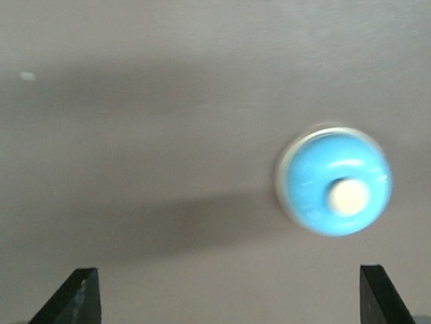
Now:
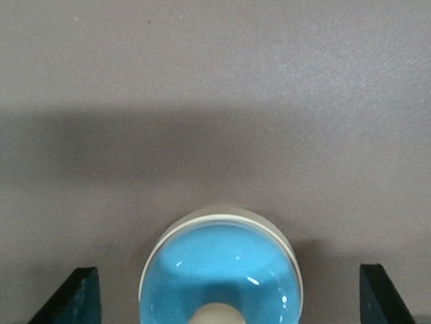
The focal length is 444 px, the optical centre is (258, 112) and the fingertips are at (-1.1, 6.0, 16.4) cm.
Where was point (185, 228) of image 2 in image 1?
[306, 141]
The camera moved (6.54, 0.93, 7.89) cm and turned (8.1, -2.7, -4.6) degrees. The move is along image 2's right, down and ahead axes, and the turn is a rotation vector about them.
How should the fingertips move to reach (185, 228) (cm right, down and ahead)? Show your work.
Same point in image 1: (306, 141)
Lens distortion: small
With the camera's turn undone = (306, 141) rotated by (-8.1, 2.7, 4.6) degrees = (323, 210)
Parallax in x = 323 − 185 = 138 px
Pixels from centre = 323 − 258 = 65 px
Depth = (focal length × move right − pixels from centre × move ahead) ÷ parallax = (444 × 6.54 − 65 × 7.89) ÷ 138 = (2903.76 − 512.85) ÷ 138 = 2390.91 ÷ 138 = 17.3 cm
Right of the camera = (x − centre x) × depth ÷ focal length = (185 − 258) × 17.3 ÷ 444 = -2.8 cm
Down from the camera = (y − centre y) × depth ÷ focal length = (228 − 112) × 17.3 ÷ 444 = 4.5 cm
From the fingertips = (right, down, depth) − fingertips = (-2.8, 4.5, 17.3) − (-1.1, 6.0, 16.4) = (-1.7, -1.5, 0.9) cm
Would the fingertips close on that exact spot? maybe
